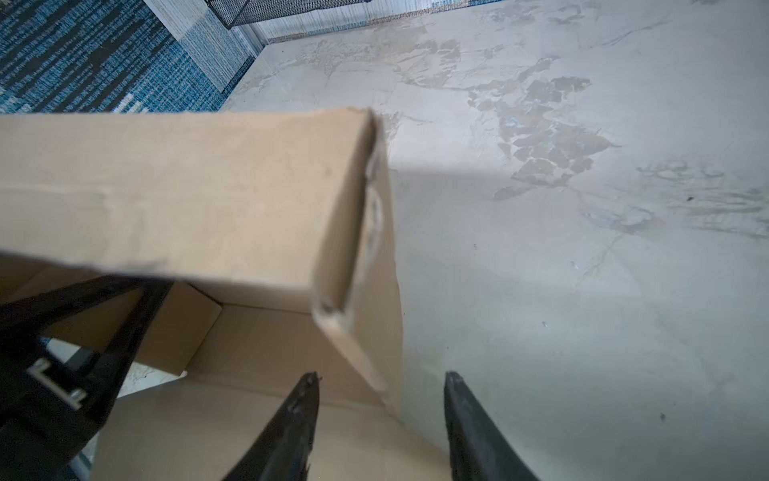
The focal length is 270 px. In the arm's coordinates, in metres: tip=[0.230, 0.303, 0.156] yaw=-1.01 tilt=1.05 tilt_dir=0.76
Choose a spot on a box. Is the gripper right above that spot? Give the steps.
Box: at (241, 204)
Going straight down, the gripper lands at: (438, 404)
Offset right in the image ≈ -0.006 m
Offset up in the image ≈ 0.028 m
Image right, in the arm's axes = (cos(yaw), sin(yaw)) = (cos(-1.01), sin(-1.01)) = (0.532, -0.847)
Image up, in the arm's axes = (-sin(yaw), cos(yaw)) = (0.847, 0.532)
Move = offset right · image right + offset up · image up = -0.006 · (0.532, -0.847) + 0.028 · (0.847, 0.532) = (0.021, 0.020) m
New position = tip + move = (0.230, 0.303) + (0.021, 0.020) = (0.251, 0.323) m
Length of the move = √(0.021² + 0.020²) = 0.029 m
Lined up (within 0.02 m)? 0.029 ≥ 0.02, so no
